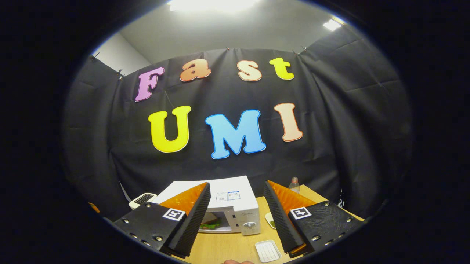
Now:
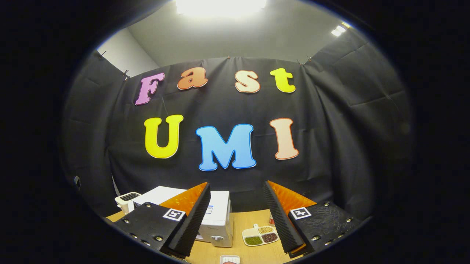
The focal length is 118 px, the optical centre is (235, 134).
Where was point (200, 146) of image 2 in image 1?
[211, 134]
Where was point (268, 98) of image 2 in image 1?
[270, 86]
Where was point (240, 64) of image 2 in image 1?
[240, 55]
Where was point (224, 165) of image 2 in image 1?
[236, 151]
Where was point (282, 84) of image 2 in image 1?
[281, 72]
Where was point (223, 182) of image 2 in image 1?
[237, 168]
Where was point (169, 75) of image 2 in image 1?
[169, 69]
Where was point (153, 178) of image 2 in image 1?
[164, 175]
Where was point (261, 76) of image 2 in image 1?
[261, 65]
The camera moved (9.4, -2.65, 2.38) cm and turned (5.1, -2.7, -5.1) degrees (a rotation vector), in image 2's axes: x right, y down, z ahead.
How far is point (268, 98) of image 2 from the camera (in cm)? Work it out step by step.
Match in image 1: (270, 86)
Lens distortion: too large to triangulate
Depth ≈ 75.9 cm
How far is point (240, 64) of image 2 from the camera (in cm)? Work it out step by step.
Match in image 1: (240, 55)
Lens distortion: too large to triangulate
Depth ≈ 79.3 cm
